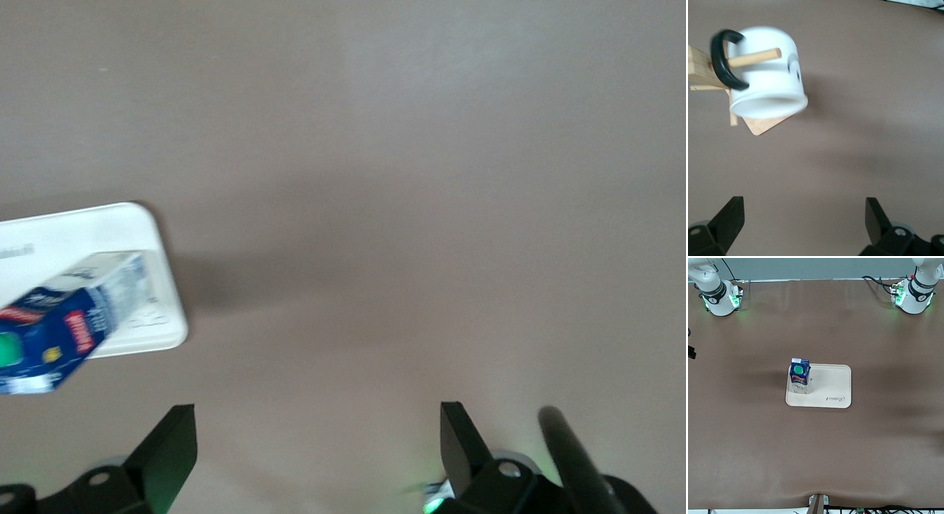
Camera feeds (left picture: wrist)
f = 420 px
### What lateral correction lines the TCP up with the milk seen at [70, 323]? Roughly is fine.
left: 271 millimeters

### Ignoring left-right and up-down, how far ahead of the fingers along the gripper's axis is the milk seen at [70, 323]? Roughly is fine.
261 millimeters

